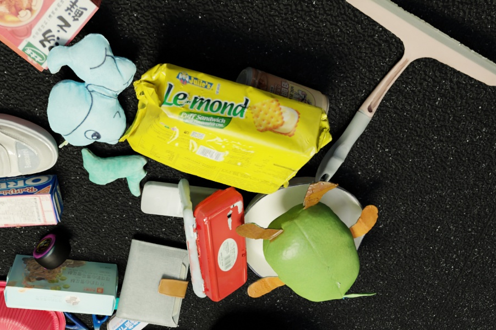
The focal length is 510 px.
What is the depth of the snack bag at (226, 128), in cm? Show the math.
Opposite edges: (134, 82), (331, 140)
Physical size: about 26.0 cm
Size in the image = sqrt((331 - 134)^2 + (140 - 82)^2) = 205 px
Depth = focal length * physical size / size in the image = 510 * 26.0 / 205 = 64.7 cm
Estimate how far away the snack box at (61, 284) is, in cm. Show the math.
Opposite edges: (6, 280), (117, 289)
Physical size: about 18.4 cm
Size in the image = sqrt((117 - 6)^2 + (289 - 280)^2) = 111 px
Depth = focal length * physical size / size in the image = 510 * 18.4 / 111 = 84.5 cm
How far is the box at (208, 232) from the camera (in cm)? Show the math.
Opposite edges: (187, 180), (202, 297)
Physical size: about 17.7 cm
Size in the image = sqrt((202 - 187)^2 + (297 - 180)^2) = 118 px
Depth = focal length * physical size / size in the image = 510 * 17.7 / 118 = 76.5 cm
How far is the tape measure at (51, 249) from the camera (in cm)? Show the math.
Opposite edges: (63, 235), (41, 266)
Physical size: about 5.9 cm
Size in the image = sqrt((63 - 41)^2 + (266 - 235)^2) = 38 px
Depth = focal length * physical size / size in the image = 510 * 5.9 / 38 = 79.2 cm
